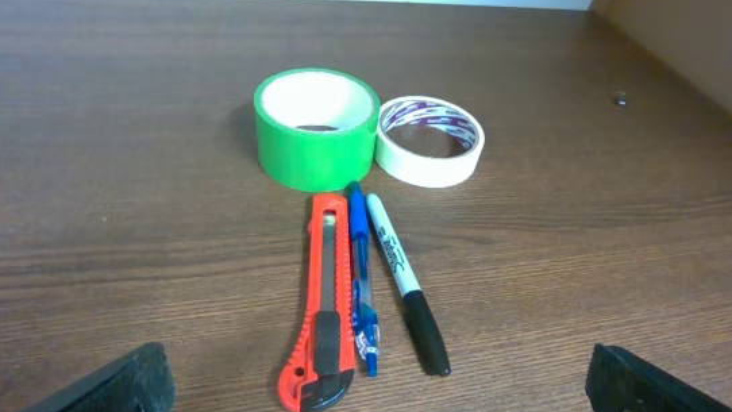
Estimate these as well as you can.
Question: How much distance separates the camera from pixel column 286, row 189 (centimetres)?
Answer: 31.8

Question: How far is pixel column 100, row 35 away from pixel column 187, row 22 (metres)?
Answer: 0.086

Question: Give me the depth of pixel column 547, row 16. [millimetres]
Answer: 628

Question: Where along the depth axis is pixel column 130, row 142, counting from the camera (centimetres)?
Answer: 33.6

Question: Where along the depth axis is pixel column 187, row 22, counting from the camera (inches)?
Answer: 19.1

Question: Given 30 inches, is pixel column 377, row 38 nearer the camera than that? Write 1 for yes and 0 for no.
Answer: 1

